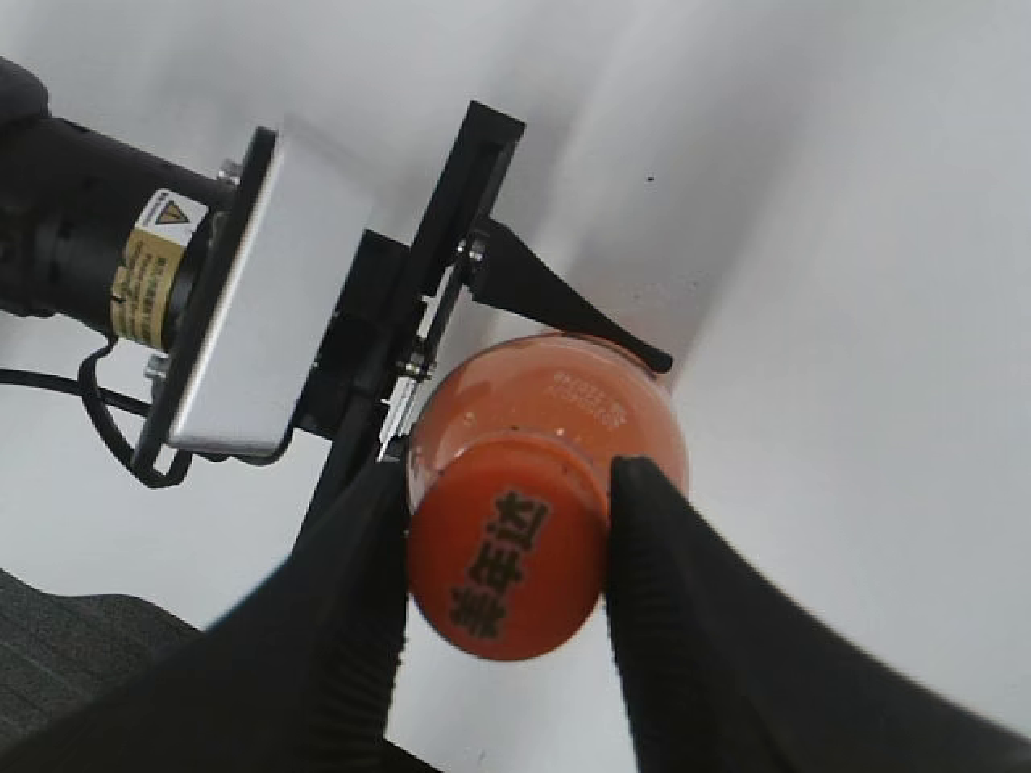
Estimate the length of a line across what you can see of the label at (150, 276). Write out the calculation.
True span ≈ 4.5 cm
Edges: (130, 338), (177, 194)
Span in the image = √((177 − 130)² + (338 − 194)²) = 151 px
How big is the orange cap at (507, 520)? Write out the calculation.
True span ≈ 3.2 cm
Edges: (507, 432), (507, 659)
Span in the image = 659 − 432 = 227 px
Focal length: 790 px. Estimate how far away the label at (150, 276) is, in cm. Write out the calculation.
Depth = focal length × true span ÷ span in the image = 790 × 4.5 ÷ 151 = 23.5 cm
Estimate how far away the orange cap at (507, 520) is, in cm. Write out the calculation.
Depth = focal length × true span ÷ span in the image = 790 × 3.2 ÷ 227 = 11.1 cm
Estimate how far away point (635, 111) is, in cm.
33.7
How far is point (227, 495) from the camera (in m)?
0.38
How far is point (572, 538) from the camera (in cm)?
11.0
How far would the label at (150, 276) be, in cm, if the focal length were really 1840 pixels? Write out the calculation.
Depth = focal length × true span ÷ span in the image = 1840 × 4.5 ÷ 151 = 54.8 cm
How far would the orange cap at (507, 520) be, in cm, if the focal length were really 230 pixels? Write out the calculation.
Depth = focal length × true span ÷ span in the image = 230 × 3.2 ÷ 227 = 3.2 cm
